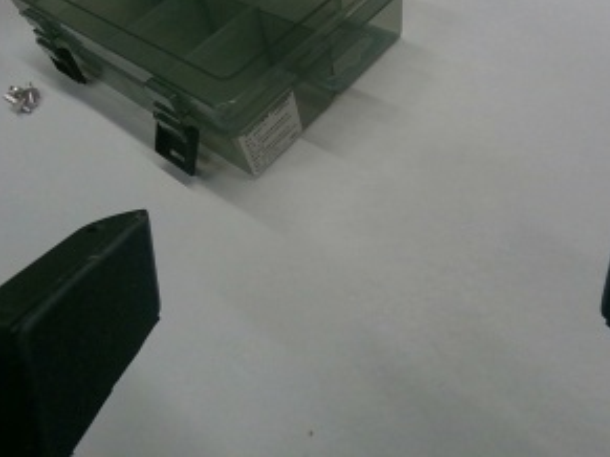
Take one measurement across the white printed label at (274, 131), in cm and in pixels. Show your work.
Physical size ≈ 3.4 cm
Opposite edges: (247, 158), (297, 110)
Size in the image = sqrt((297 - 247)^2 + (158 - 110)^2) = 69 px
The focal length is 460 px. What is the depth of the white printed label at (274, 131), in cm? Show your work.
Distance from the camera = focal length * physical size / size in the image = 460 * 3.4 / 69 = 22.7 cm
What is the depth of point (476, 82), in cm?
23.9
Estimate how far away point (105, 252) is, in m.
0.074
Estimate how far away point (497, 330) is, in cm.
16.8
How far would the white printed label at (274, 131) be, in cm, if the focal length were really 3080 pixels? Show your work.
Distance from the camera = focal length * physical size / size in the image = 3080 * 3.4 / 69 = 151.8 cm
